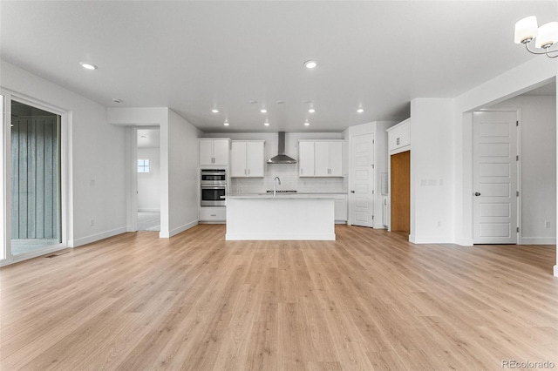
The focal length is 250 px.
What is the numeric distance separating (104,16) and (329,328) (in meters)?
3.27

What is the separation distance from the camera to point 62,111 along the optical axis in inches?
164

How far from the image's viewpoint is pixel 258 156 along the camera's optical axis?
7.34m

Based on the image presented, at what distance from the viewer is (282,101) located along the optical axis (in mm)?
4652

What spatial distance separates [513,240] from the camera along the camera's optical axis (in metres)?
4.44

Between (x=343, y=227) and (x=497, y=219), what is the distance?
303cm

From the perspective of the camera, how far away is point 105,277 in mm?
2859

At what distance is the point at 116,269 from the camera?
3.13m

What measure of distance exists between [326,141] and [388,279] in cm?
507

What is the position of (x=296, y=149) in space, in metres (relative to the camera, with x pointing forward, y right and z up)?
(7.63, 0.55, 1.12)

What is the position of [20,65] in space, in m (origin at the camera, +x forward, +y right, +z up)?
(3.29, -3.45, 1.60)

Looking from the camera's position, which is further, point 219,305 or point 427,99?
point 427,99

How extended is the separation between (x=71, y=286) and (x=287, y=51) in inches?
137

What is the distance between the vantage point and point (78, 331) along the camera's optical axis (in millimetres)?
1773

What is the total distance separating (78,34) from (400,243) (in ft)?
17.9

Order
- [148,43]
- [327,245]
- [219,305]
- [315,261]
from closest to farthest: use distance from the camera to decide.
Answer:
[219,305], [148,43], [315,261], [327,245]

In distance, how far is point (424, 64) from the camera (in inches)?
126

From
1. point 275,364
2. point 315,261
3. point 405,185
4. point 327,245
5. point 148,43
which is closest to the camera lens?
point 275,364

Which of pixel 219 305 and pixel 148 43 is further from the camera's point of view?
pixel 148 43

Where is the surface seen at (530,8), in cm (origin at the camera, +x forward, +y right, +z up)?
(215, 219, 154)

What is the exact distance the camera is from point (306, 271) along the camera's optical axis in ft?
10.0

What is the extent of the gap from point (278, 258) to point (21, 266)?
3448 millimetres

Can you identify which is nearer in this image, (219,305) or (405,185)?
(219,305)
